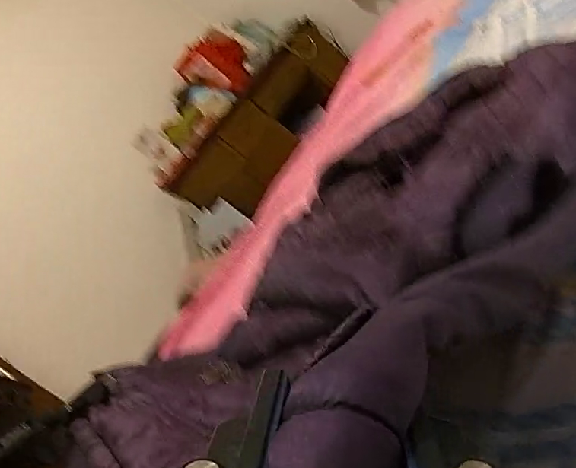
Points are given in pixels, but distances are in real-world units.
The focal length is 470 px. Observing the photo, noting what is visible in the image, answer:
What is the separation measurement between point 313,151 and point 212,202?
1449 millimetres

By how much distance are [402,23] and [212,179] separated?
1.250 meters

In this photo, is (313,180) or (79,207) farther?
(79,207)

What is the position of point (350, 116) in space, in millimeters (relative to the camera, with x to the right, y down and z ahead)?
(119, -232, 900)

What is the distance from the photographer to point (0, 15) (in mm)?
2073

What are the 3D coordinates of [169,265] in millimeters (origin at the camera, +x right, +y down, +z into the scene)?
(-579, 150, 2240)

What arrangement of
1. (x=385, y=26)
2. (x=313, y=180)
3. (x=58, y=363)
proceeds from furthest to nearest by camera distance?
(x=58, y=363) → (x=385, y=26) → (x=313, y=180)

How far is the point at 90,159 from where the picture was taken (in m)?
2.175

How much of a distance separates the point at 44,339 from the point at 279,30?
2.068 meters

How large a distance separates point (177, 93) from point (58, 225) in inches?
38.69

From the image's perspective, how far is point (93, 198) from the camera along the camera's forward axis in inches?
83.87

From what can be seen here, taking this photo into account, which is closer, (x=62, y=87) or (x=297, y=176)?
(x=297, y=176)

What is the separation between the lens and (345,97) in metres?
1.012

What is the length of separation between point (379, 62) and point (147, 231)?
1.540m

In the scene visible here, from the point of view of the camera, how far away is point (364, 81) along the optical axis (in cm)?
96.3

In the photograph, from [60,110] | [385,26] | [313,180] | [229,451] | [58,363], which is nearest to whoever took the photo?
[229,451]

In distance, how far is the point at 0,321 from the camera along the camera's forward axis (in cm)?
172.3

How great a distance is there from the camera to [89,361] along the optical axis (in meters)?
1.897

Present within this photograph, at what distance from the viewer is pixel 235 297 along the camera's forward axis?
2.409 feet

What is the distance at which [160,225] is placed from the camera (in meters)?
2.278

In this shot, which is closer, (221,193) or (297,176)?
(297,176)

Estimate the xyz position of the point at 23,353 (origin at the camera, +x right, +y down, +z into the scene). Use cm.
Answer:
(-114.4, 48.7, 174.3)

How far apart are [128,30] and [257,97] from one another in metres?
1.044
